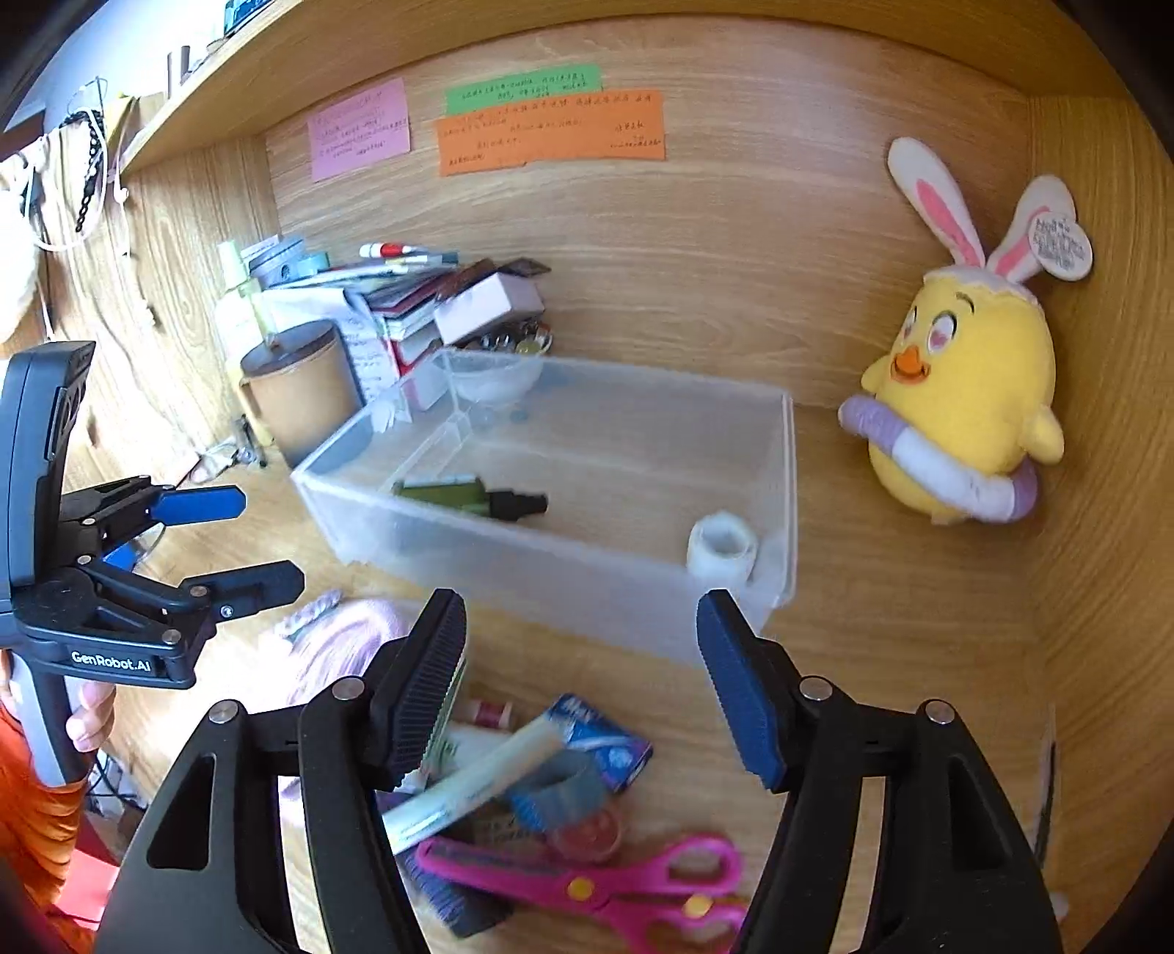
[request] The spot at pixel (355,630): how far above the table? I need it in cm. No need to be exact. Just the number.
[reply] 3
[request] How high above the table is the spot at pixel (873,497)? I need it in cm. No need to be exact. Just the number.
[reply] 0
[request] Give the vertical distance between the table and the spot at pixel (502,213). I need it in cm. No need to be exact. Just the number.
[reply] 17
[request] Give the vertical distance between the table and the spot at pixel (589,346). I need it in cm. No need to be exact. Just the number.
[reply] 4
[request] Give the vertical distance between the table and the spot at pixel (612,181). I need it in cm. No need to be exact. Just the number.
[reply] 19
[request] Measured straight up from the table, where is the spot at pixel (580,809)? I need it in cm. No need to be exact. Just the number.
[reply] 3
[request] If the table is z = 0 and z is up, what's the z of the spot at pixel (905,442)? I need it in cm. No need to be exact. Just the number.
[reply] 8
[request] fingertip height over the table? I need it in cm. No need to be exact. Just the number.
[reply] 10
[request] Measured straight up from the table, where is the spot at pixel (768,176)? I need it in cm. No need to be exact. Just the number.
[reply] 20
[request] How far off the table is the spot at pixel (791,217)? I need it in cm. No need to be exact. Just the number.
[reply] 17
